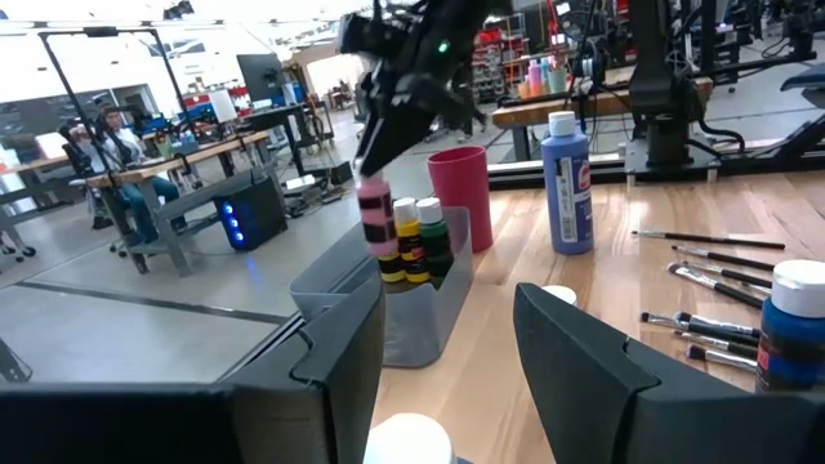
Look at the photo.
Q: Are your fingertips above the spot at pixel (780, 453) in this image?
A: yes
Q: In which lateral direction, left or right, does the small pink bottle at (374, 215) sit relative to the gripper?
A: left
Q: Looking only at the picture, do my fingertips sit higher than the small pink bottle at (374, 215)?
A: no
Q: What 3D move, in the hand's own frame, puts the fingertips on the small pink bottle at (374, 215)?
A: left 2.0 inches, down 2.4 inches and forward 11.1 inches
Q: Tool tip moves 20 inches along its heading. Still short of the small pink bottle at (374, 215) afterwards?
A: no
